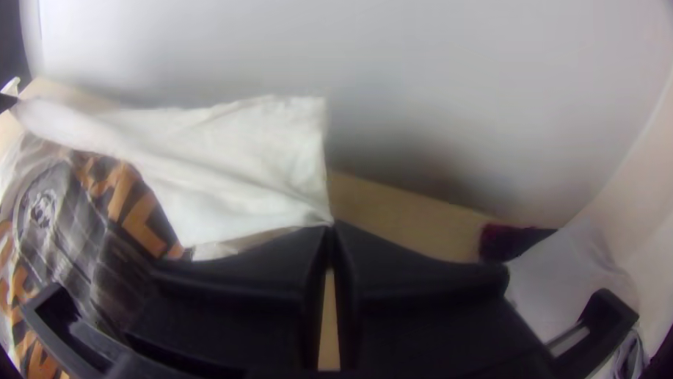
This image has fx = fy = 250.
Operator: Quick check: how far is pixel (514,3) from pixel (531,264), in mm? No need to be exact. Return JSON.
Robot: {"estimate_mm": 294}
Operator: I need to know: is pixel (146,70) over 200 mm from the camera? Return JSON.
Robot: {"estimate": true}
Operator: What depth does the camera see pixel (531,264) at, in mm? No need to be exact. Return JSON.
Robot: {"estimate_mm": 155}
Operator: How far away does pixel (467,105) sit from the point where this was shot, in mm? No need to be exact. Return JSON.
Robot: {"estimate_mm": 311}
Operator: Roughly how far is pixel (203,7) from pixel (467,105) in the actual scene, in mm? No need to be exact. Return JSON.
Robot: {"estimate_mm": 412}
Operator: Looking at this photo, what's the depth of pixel (514,3), in mm? No need to be exact. Return JSON.
Robot: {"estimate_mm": 185}
